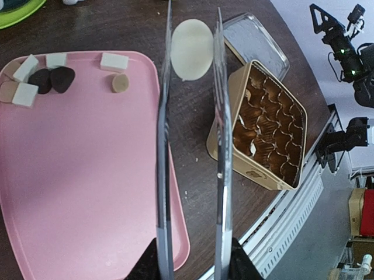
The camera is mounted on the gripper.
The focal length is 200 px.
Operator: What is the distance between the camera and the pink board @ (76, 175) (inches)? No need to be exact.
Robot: 8
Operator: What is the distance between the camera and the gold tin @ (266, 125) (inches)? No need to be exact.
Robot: 12
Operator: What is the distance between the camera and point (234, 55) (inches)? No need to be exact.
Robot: 15
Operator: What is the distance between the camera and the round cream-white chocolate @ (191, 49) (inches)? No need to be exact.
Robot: 4
